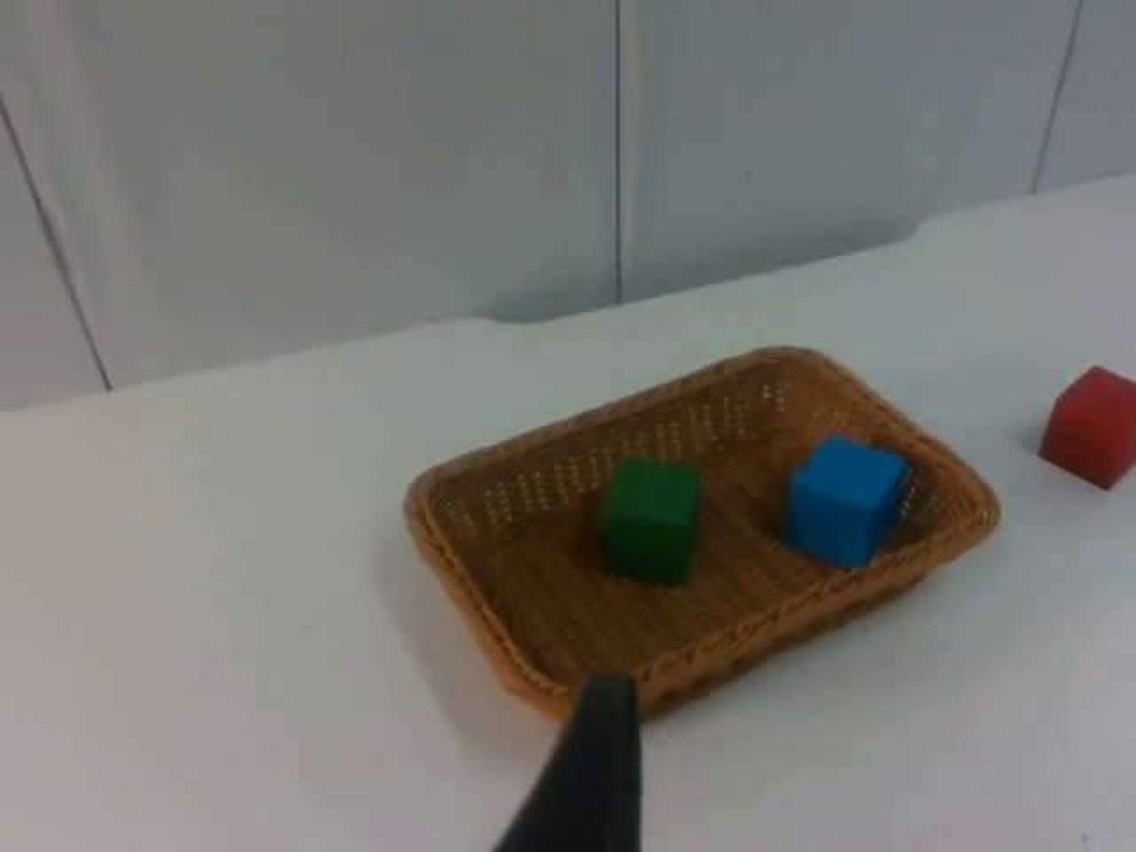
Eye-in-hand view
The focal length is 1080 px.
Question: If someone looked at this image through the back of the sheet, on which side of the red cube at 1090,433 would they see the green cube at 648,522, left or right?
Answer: right

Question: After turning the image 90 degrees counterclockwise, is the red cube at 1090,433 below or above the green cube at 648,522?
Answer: above

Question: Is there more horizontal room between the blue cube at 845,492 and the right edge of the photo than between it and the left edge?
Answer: no

